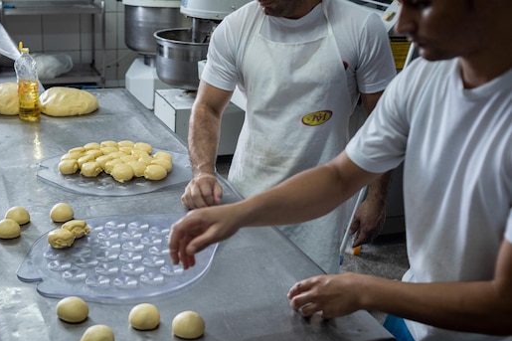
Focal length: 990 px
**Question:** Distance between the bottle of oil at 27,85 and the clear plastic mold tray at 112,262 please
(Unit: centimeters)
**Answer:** 99.3 centimeters.

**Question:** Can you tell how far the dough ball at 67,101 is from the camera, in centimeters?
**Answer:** 313.2 centimeters.

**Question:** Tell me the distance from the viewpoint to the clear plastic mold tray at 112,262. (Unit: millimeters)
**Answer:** 2267 millimeters.

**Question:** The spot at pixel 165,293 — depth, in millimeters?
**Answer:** 2174 millimeters.

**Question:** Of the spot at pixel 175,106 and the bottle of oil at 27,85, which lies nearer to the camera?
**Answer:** The bottle of oil at 27,85.

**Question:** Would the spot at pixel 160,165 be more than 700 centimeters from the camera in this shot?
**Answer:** No.

